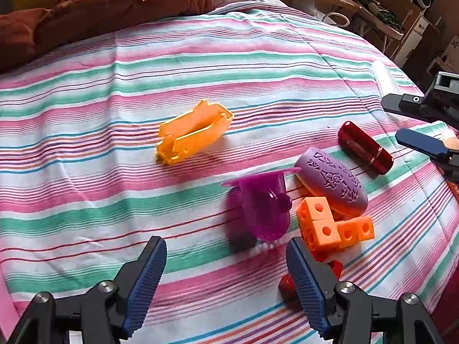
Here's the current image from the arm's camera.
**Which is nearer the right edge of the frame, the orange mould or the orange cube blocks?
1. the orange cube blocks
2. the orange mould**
1. the orange cube blocks

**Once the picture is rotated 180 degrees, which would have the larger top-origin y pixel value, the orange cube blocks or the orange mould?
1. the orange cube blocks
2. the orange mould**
2. the orange mould

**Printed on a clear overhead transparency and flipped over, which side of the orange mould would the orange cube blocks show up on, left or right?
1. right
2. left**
2. left

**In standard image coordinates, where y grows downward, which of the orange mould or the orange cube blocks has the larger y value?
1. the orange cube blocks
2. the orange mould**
1. the orange cube blocks

